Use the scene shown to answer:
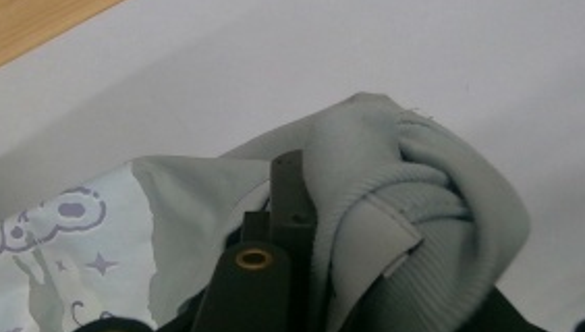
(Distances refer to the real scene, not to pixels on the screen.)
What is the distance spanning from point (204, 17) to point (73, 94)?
13.0cm

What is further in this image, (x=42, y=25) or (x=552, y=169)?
(x=42, y=25)

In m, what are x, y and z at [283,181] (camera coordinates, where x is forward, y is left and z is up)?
(0.096, 0.002, -0.003)

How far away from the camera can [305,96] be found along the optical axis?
1.230 ft

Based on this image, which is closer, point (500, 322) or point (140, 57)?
point (500, 322)

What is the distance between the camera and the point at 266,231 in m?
0.09

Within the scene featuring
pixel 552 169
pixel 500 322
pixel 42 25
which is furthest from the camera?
pixel 42 25

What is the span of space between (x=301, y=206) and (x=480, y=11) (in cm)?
36.9

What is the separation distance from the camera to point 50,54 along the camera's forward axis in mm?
377

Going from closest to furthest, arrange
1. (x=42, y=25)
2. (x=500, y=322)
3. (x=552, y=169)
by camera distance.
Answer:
(x=500, y=322) → (x=552, y=169) → (x=42, y=25)

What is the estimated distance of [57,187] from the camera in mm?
358

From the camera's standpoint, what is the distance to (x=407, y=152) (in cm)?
8.8

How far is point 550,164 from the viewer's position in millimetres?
367

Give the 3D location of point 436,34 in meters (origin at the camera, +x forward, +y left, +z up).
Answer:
(0.386, -0.122, 0.112)

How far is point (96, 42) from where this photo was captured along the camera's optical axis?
1.244 feet

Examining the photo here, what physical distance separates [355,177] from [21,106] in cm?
37.9

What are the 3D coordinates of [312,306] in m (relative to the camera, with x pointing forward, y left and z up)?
(0.084, -0.004, -0.026)

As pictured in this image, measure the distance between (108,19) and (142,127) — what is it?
0.10 metres

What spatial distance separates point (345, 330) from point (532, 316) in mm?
330

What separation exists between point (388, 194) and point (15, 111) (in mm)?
388

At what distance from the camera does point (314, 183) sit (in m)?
0.09

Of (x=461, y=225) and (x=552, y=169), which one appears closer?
(x=461, y=225)

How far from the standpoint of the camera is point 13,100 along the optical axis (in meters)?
0.37
